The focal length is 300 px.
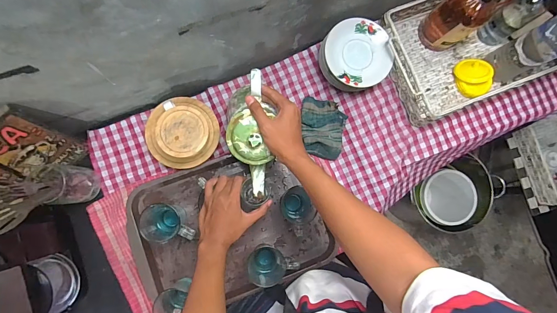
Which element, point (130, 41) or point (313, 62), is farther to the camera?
point (313, 62)

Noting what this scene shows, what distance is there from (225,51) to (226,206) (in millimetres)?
310

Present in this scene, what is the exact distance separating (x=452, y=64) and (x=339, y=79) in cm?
31.4

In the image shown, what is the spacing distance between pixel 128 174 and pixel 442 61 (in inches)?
30.70

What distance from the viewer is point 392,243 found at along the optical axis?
34.6 cm

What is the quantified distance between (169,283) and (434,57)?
2.640 ft

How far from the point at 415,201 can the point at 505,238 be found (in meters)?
0.747

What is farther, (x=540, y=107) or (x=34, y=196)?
(x=540, y=107)

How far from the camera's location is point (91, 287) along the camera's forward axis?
632 millimetres

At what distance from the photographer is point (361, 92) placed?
702mm

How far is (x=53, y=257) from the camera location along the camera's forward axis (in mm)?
574

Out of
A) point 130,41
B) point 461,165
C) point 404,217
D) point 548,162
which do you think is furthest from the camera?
point 404,217

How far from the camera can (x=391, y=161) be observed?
69.2 centimetres

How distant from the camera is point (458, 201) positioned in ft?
4.207

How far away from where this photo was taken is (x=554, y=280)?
1.542 meters

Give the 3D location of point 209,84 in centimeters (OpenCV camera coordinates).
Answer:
(-16.5, -17.2, 71.7)

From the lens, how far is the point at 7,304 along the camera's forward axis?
45.3cm

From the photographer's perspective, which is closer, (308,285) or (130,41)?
(130,41)

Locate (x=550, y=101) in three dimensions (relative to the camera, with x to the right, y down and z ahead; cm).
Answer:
(67.0, -13.6, 74.3)

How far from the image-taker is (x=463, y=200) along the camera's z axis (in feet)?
4.120

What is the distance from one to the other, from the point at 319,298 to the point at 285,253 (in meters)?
0.201

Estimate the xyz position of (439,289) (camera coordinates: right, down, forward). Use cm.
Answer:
(15.4, 12.8, 28.8)

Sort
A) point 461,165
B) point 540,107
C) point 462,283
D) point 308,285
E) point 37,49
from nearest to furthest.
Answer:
point 462,283 → point 37,49 → point 308,285 → point 540,107 → point 461,165
